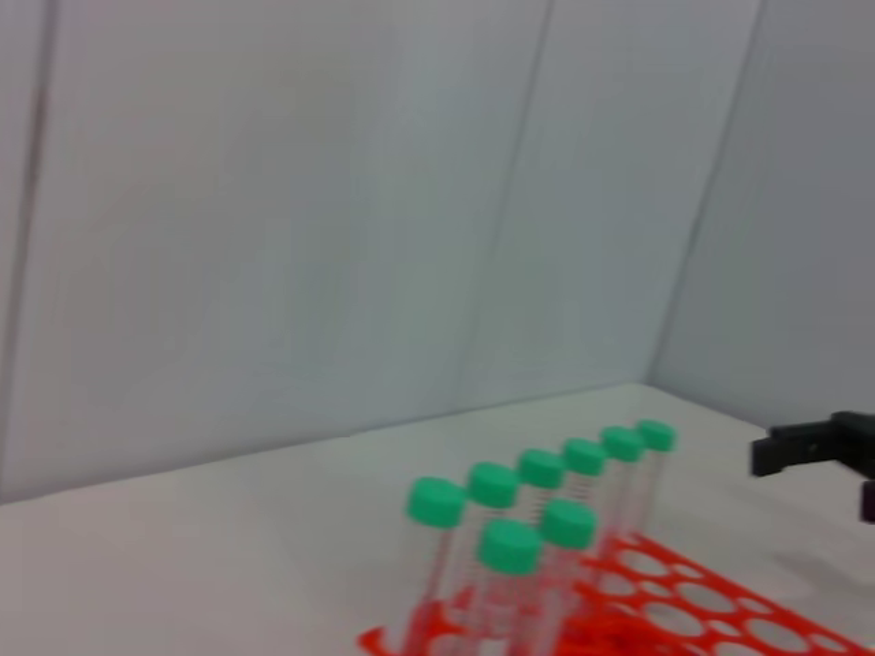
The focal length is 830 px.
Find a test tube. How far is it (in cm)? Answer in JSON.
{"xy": [435, 502], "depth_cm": 29.7}
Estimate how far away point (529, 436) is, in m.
0.74
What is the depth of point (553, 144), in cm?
72.4
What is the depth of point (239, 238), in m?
0.52
